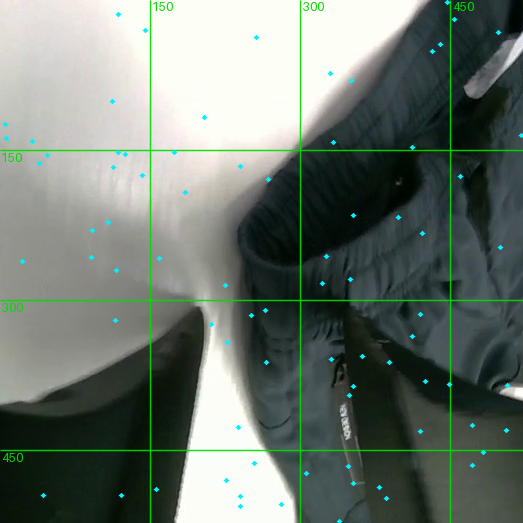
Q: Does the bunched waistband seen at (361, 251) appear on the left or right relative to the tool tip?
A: right
